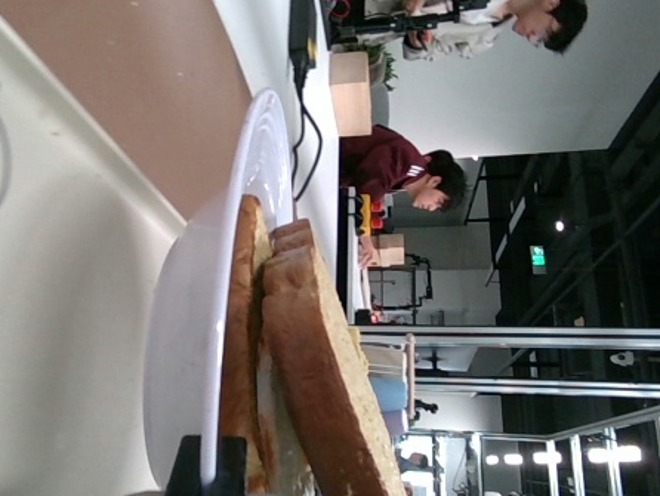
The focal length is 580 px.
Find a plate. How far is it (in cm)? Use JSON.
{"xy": [190, 299], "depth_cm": 15.9}
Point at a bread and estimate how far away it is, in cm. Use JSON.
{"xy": [335, 413], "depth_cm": 15.6}
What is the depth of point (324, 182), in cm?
128.2
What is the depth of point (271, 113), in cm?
22.3
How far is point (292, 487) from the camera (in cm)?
16.8
